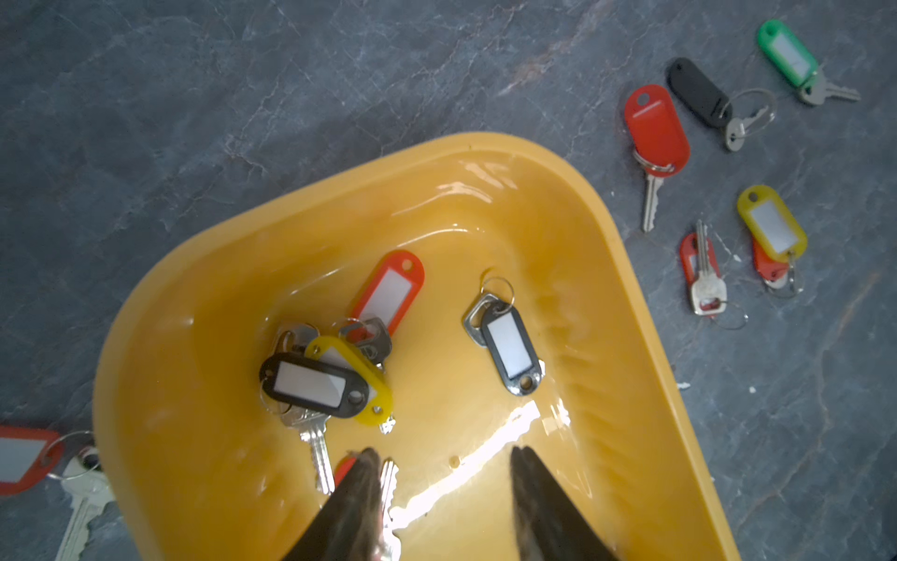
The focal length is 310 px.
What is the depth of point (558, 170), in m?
0.103
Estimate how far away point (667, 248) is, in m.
0.188
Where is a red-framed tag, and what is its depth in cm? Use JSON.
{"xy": [649, 111], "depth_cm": 17.6}
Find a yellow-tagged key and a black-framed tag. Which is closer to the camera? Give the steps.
Yellow-tagged key: at (773, 226), depth ≈ 19.2 cm
Black-framed tag: at (303, 382), depth ≈ 14.1 cm
Compare the depths: 14.1 < 19.2
Answer: black-framed tag
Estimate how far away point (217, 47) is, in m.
0.147
